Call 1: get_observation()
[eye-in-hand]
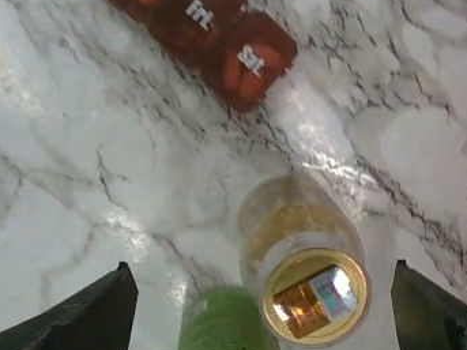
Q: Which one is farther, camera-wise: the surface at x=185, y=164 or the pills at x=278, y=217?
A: The surface at x=185, y=164.
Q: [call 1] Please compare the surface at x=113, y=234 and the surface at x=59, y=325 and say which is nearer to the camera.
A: The surface at x=59, y=325.
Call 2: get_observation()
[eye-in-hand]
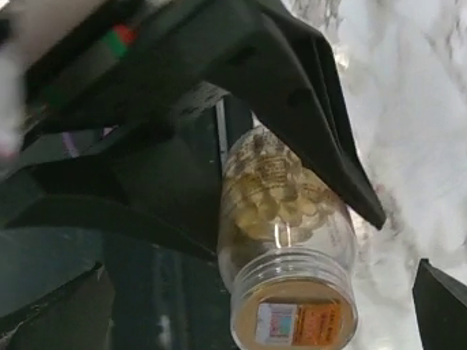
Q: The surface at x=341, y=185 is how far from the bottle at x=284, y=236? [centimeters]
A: Approximately 3.2 cm.
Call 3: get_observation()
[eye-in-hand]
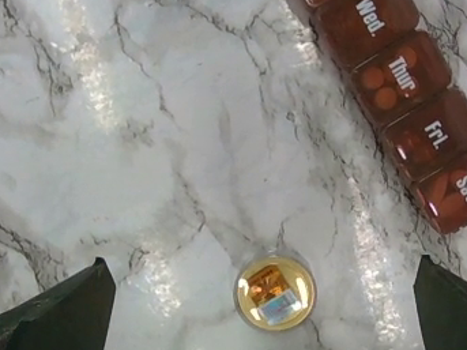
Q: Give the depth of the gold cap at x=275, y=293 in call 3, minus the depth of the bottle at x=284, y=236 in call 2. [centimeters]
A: 7.7 cm.
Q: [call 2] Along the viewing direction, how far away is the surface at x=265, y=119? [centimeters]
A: Approximately 16.2 cm.
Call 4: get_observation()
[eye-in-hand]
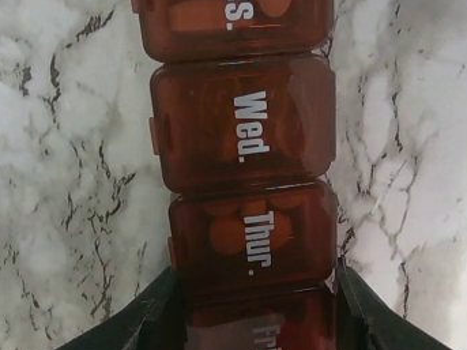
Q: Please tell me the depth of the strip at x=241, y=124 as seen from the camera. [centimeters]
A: Approximately 11.6 cm.
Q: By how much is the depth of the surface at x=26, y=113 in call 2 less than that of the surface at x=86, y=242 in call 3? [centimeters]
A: 11.6 cm.
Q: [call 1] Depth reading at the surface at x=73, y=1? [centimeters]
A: Approximately 25.0 cm.
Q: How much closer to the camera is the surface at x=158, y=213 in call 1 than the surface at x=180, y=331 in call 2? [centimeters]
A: 17.1 cm.
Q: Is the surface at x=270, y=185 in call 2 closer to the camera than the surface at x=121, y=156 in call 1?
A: Yes.
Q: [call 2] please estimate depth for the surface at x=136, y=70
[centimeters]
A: Approximately 14.0 cm.
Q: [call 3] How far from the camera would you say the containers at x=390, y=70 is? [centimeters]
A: Approximately 22.7 cm.
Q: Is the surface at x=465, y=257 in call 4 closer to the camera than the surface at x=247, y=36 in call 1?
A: Yes.
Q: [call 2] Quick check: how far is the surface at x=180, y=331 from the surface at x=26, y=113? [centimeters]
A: Approximately 32.4 cm.
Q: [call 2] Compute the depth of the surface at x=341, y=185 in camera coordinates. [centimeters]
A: Approximately 18.7 cm.
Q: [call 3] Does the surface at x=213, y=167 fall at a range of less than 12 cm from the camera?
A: No.
